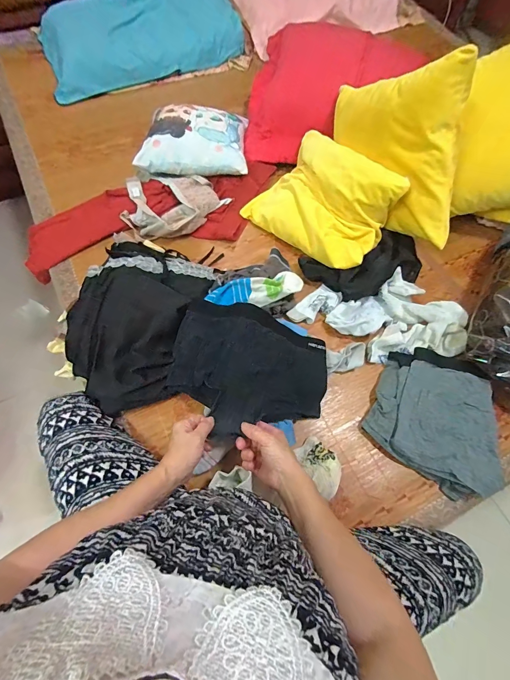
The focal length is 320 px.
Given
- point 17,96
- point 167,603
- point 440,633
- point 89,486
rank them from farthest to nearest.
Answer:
1. point 440,633
2. point 17,96
3. point 89,486
4. point 167,603

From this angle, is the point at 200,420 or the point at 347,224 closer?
the point at 200,420

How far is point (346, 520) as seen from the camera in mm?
597

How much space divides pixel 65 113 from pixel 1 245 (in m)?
0.72

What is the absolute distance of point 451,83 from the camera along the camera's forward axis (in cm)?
58.7

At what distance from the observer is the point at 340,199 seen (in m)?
0.75

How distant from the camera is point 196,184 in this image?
0.86 meters

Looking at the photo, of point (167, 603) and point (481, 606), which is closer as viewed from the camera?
point (167, 603)

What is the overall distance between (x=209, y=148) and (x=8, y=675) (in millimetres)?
957

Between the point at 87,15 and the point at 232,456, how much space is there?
57.90 inches

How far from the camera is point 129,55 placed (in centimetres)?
109.6

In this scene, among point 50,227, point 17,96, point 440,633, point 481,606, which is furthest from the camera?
point 440,633

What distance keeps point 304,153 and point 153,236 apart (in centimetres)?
45.2

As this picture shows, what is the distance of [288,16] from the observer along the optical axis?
3.892 ft

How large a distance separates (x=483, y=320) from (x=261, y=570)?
0.64 meters

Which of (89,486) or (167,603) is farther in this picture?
(89,486)

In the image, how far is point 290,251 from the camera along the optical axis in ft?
2.71

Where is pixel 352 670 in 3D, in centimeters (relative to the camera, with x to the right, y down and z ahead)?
(7.2, 24.4, 23.5)

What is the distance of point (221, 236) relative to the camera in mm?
846

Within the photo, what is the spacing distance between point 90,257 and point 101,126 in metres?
0.54

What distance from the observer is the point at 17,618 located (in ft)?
0.66

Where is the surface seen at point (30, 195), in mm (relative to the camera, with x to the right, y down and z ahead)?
(-604, -390, 859)

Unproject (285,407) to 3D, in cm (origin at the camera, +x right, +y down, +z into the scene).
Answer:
(5.9, 13.2, 62.6)
